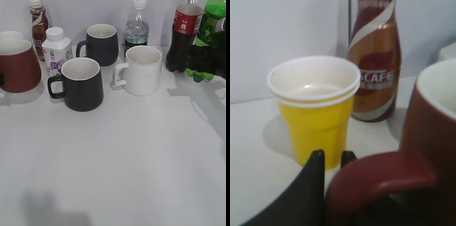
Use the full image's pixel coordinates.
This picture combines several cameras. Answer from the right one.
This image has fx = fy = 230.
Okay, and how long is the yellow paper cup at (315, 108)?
9.3 centimeters
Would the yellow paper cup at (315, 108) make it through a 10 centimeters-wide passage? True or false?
true
